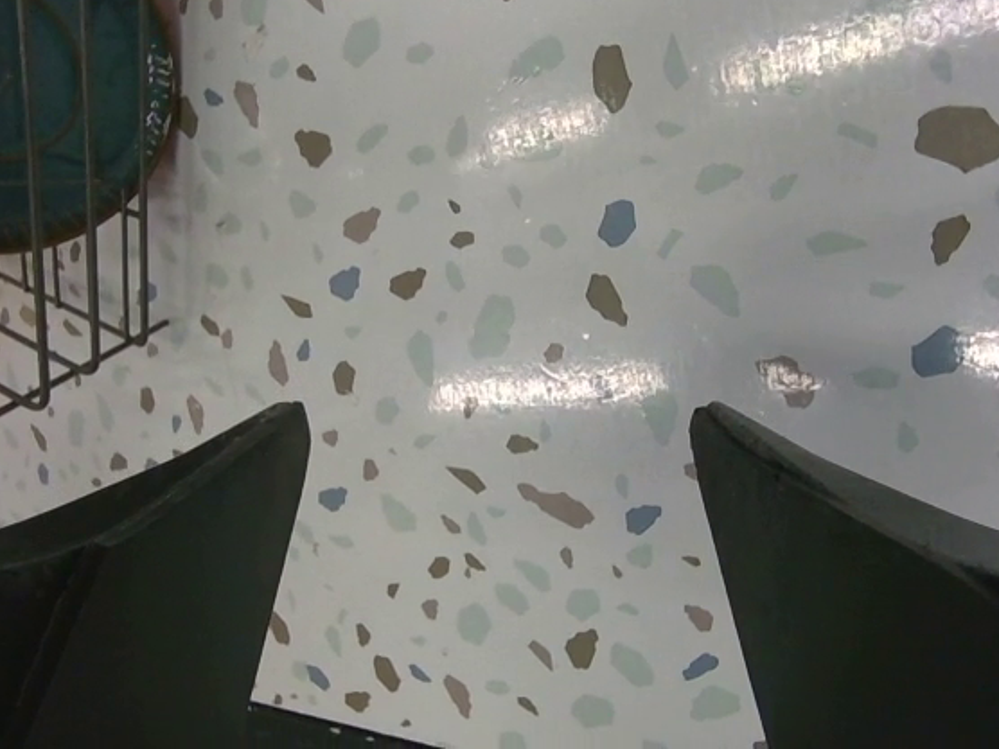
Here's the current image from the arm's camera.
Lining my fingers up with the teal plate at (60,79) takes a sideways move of 7 inches to the left.
